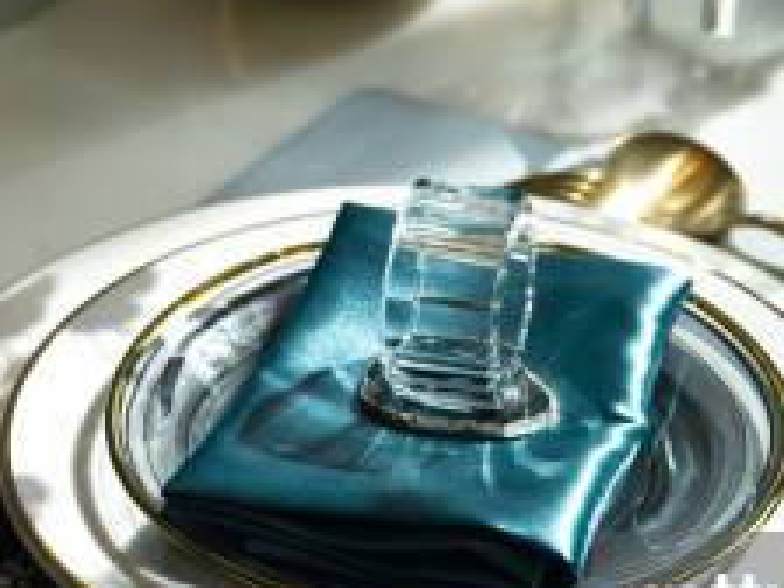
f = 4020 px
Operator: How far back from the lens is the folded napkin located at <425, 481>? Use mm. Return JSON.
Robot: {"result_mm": 1086}
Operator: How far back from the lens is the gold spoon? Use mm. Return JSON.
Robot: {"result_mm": 1291}
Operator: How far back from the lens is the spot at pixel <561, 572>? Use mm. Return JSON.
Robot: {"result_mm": 1061}
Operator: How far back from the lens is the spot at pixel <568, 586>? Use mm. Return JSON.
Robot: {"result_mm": 1063}
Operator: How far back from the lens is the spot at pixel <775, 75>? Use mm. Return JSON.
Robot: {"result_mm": 1408}
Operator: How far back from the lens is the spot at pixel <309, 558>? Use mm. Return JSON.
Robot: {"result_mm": 1075}
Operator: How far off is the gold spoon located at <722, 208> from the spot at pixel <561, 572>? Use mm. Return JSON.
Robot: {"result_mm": 260}
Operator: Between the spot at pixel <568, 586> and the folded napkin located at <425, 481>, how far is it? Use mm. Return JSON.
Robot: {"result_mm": 52}
